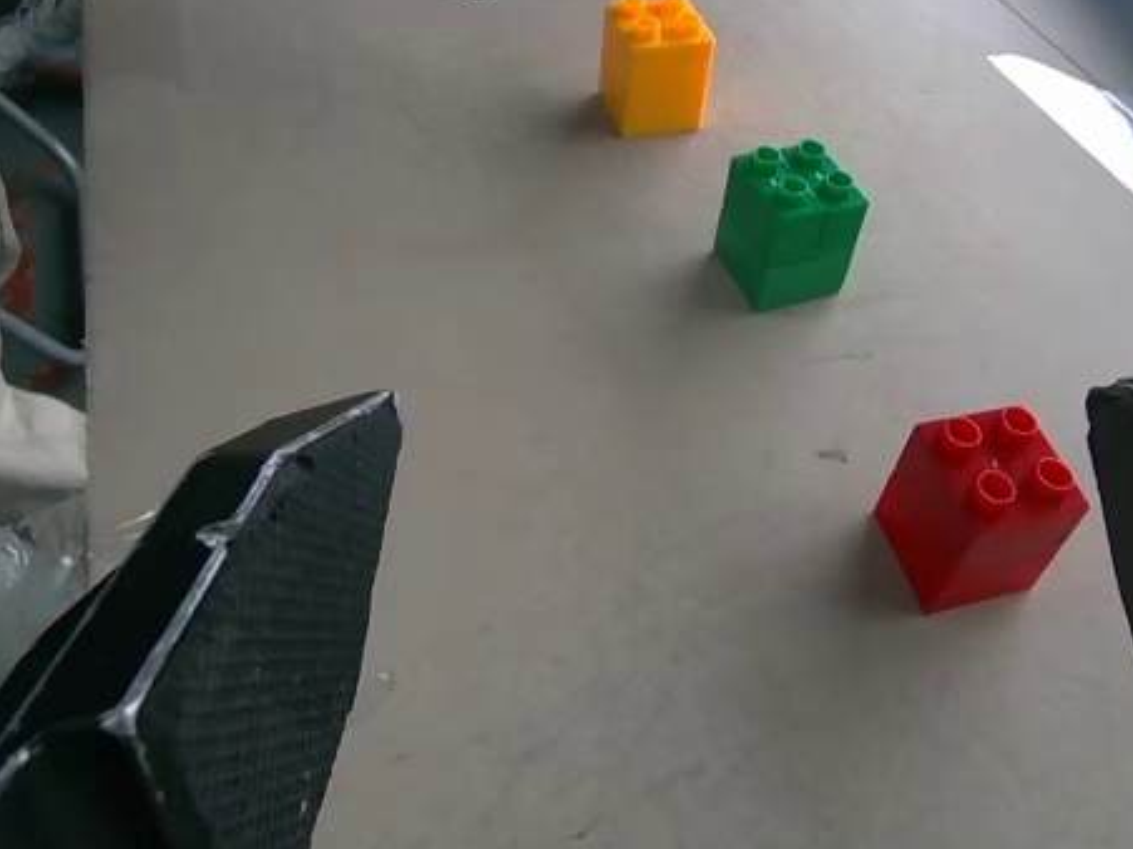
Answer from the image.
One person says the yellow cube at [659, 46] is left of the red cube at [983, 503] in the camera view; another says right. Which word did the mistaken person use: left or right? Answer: right
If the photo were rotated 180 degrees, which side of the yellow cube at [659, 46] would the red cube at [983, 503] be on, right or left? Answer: left
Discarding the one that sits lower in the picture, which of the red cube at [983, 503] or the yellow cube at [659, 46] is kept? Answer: the yellow cube
